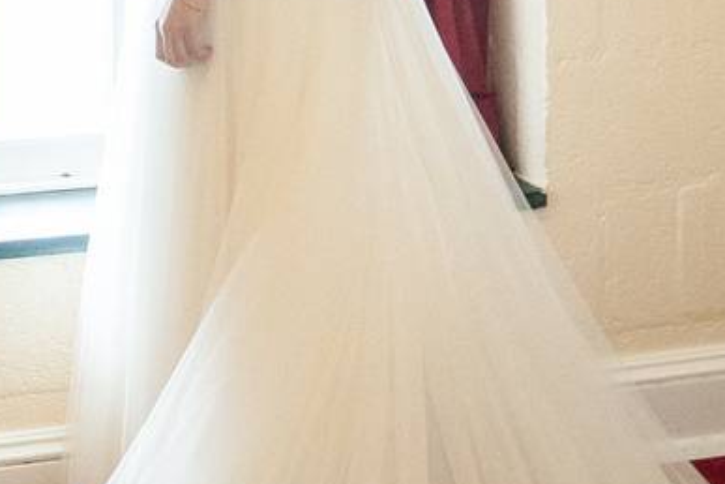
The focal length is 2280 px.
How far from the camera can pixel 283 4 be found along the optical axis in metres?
2.92

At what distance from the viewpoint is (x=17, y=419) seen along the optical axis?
3.60m

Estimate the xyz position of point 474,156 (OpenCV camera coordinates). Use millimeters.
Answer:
(143, -109, 2961)

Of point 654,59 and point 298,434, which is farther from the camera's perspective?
point 654,59

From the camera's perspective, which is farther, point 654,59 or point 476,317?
point 654,59

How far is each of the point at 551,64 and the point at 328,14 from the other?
3.51ft

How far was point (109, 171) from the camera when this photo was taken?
3.16 m

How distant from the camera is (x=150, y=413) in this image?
2972 millimetres

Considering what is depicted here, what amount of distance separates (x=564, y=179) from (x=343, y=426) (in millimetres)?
1318

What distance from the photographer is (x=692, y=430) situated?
4.10 m

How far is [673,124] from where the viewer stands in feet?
13.2

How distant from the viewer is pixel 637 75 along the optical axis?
3987 millimetres

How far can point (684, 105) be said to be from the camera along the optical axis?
4.03m

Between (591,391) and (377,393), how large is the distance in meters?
0.31

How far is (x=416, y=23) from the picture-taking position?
2.98m

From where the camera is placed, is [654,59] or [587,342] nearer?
[587,342]

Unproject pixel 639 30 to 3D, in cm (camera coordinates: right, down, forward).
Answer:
(47, -36, 398)

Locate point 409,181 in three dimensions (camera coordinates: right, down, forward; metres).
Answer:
(0.06, -0.08, 2.87)

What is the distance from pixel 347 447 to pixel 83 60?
150 centimetres

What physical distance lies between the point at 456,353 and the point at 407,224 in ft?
0.59

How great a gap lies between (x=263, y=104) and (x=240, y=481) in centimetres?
48
